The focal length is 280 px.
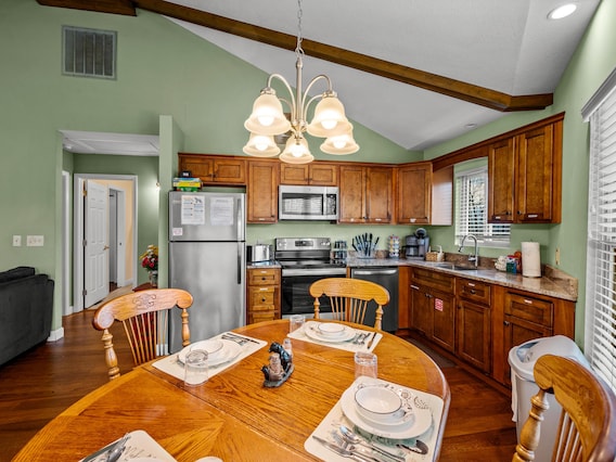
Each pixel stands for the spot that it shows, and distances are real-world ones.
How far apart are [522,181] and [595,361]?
1472 millimetres

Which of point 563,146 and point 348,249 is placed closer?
point 563,146

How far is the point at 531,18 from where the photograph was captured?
1.95 meters

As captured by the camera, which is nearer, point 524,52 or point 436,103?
point 524,52

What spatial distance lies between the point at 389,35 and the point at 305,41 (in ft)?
3.03

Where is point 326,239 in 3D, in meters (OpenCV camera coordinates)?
(0.26, 0.12, 4.12)

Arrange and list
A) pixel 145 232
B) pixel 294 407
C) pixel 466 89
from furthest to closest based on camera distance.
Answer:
pixel 145 232
pixel 466 89
pixel 294 407

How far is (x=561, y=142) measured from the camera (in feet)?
7.66

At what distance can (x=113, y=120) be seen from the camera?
3372 millimetres

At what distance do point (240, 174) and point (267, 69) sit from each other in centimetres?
150

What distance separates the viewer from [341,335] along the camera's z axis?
4.83ft

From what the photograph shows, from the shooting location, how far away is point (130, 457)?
0.68 meters

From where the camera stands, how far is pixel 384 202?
13.2 ft

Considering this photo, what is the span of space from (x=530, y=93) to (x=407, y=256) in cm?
227

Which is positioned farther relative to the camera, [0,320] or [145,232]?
[145,232]

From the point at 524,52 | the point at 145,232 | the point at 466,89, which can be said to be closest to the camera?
the point at 524,52

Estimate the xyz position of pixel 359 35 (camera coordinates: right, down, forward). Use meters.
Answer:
(0.46, -1.79, 2.63)

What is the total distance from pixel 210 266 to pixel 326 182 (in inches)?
72.8

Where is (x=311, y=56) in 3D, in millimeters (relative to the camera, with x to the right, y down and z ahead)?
(33, -1954, 3200)

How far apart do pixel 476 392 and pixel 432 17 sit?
9.87ft

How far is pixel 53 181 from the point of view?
3205mm

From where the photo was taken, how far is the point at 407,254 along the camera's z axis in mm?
4140

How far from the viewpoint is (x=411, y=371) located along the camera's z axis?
116cm
